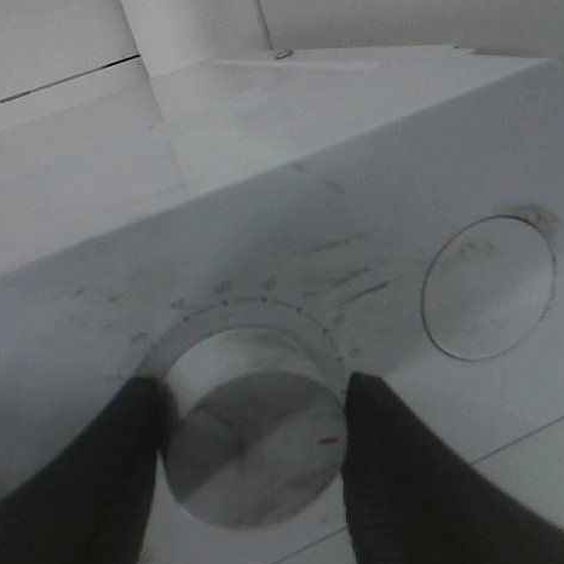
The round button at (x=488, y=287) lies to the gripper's right.
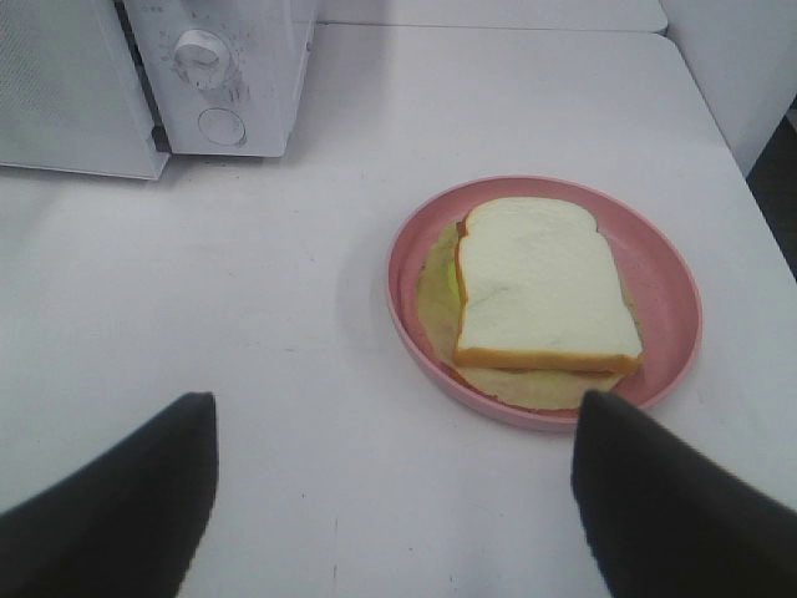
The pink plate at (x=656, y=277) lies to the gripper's right.
